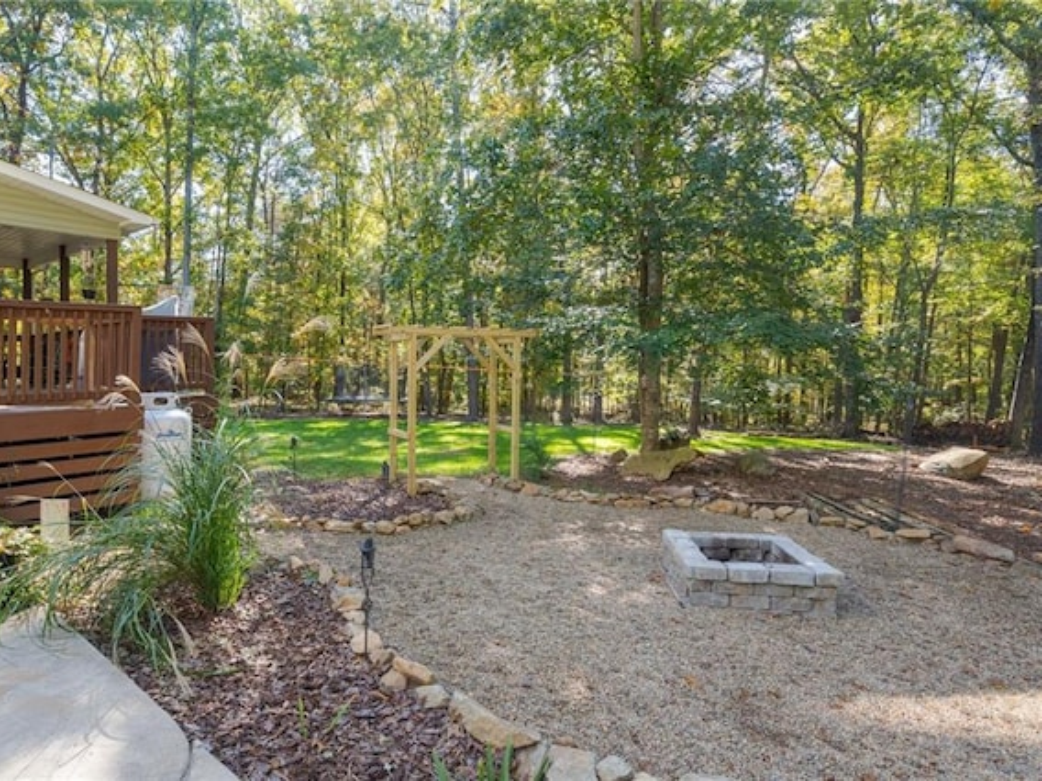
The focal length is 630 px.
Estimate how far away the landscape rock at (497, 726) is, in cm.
239.5
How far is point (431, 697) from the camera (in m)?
2.62
